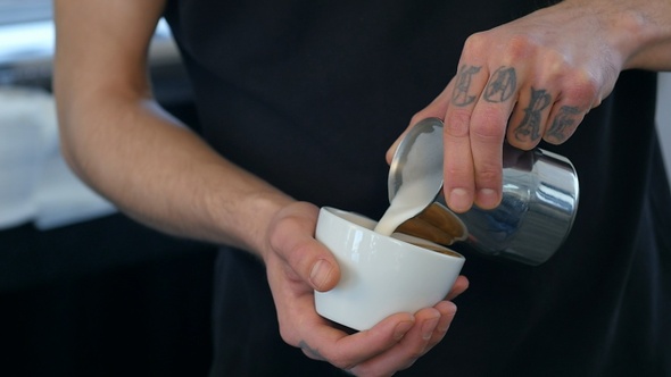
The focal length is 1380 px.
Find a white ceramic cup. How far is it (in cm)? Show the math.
Pixel: (380, 271)
Edge pixels: (316, 237), (453, 284)
Apparent span = sqrt((453 - 316)^2 + (284 - 237)^2) = 145 px
Real span ≈ 8.4 cm
Depth = focal length * real span / apparent span = 1380 * 8.4 / 145 = 79.9 cm
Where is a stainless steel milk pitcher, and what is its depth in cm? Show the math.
Pixel: (516, 211)
Edge pixels: (389, 182), (573, 218)
Apparent span = sqrt((573 - 389)^2 + (218 - 182)^2) = 187 px
Real span ≈ 11.8 cm
Depth = focal length * real span / apparent span = 1380 * 11.8 / 187 = 87.1 cm
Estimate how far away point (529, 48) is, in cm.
78.5
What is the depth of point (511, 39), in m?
0.787
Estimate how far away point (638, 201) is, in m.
0.997
